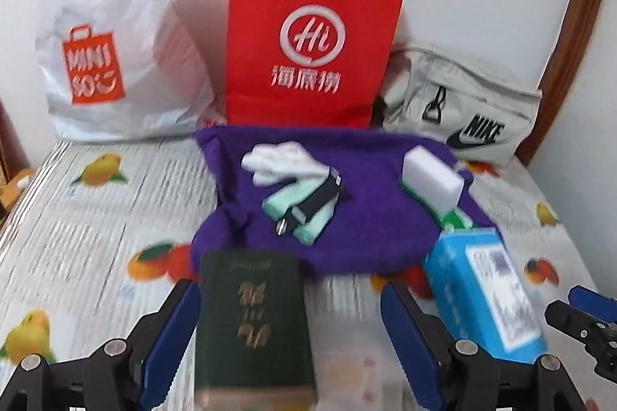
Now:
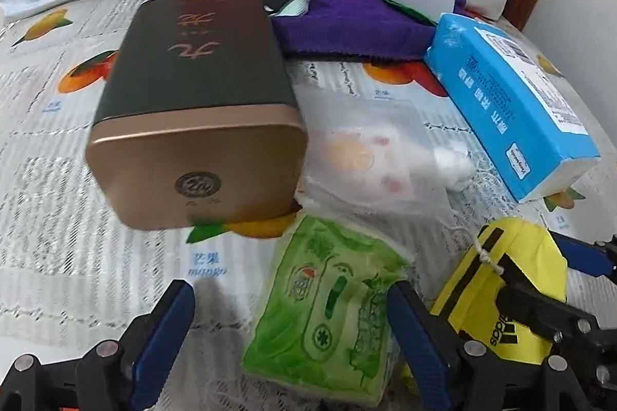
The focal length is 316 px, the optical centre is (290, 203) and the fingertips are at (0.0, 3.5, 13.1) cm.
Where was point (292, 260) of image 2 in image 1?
out of view
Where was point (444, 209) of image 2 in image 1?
out of view
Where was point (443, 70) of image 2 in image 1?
[434, 278]
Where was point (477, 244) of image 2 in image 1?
out of view
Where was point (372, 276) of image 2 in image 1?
out of view
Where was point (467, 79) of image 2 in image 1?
[448, 295]
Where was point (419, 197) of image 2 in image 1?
[384, 410]
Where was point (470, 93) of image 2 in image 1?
[449, 307]
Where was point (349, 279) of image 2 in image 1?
out of view
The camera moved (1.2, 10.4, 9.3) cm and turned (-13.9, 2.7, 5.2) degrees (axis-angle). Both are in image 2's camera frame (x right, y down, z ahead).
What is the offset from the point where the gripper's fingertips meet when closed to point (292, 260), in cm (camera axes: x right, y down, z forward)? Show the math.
Same point in image 1: out of view, so can't triangulate
Estimated depth ≈ 11.4 cm
Right of the camera = (x − centre x) × depth ÷ focal length = (292 − 290) × 11.4 ÷ 316 = 0.1 cm
Down from the camera = (y − centre y) × depth ÷ focal length = (260 − 203) × 11.4 ÷ 316 = 2.1 cm
Offset = (right, down, depth) − fingertips = (0.1, 2.1, 11.4) − (0.0, 3.5, 13.1) = (0.1, -1.4, -1.7) cm
Between the fingers? maybe
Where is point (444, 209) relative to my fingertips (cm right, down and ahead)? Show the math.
Same point in image 1: out of view, so can't triangulate
Estimated depth ≈ 14.8 cm
Right of the camera ≈ 7.9 cm
Down from the camera ≈ 0.3 cm
Offset = (right, down, depth) − fingertips = (7.9, 0.3, 14.8) − (0.0, 3.5, 13.1) = (7.9, -3.2, 1.7) cm
Between the fingers? no
